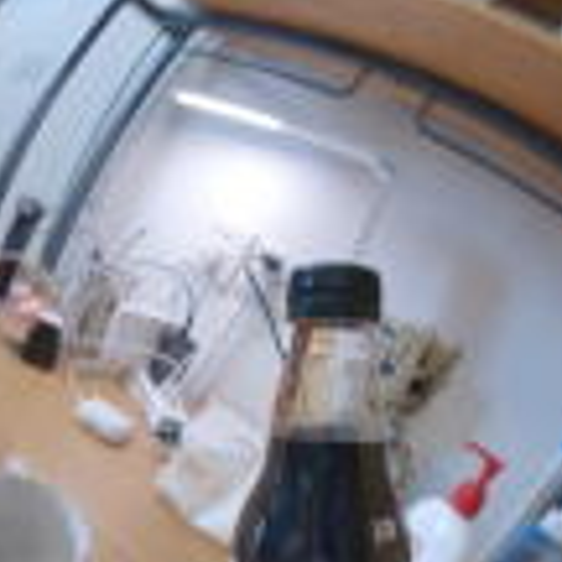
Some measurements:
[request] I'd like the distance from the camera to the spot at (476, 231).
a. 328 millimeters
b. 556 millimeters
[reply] b
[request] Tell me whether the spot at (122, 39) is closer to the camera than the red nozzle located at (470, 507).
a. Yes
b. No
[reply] b
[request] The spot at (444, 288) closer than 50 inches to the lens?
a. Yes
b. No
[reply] a
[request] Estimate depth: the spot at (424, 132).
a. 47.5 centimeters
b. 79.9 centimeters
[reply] a
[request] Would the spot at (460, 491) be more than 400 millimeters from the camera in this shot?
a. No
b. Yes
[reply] a
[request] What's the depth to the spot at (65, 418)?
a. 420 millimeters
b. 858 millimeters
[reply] a
